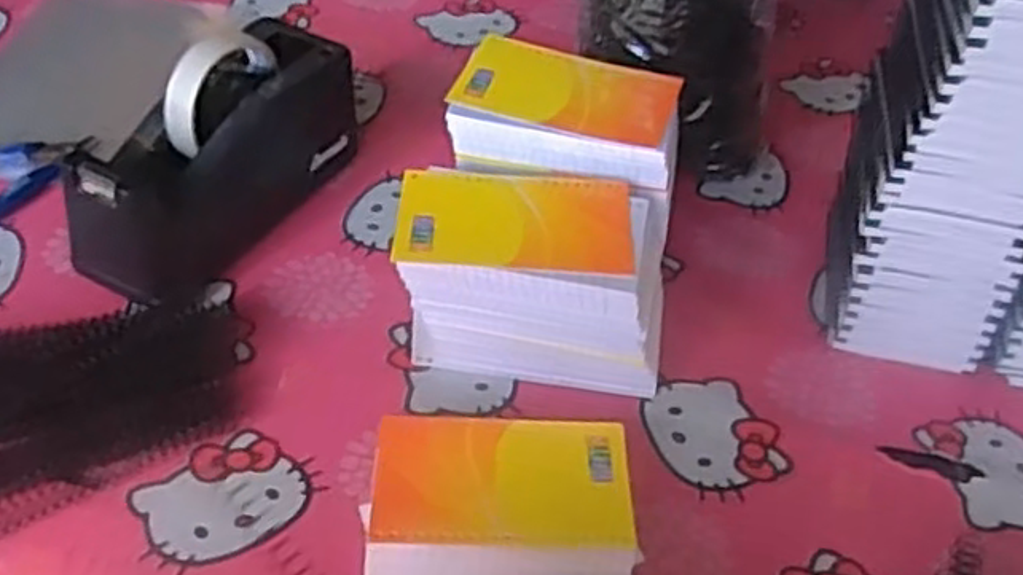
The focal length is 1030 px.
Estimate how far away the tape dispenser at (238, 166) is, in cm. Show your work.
Edge pixels: (75, 269), (351, 55)
Physical size ~ 22.0 cm
Apparent size = sqrt((351 - 75)**2 + (269 - 55)**2) = 349 px
Distance from the camera = focal length * physical size / apparent size = 1030 * 22.0 / 349 = 64.9 cm
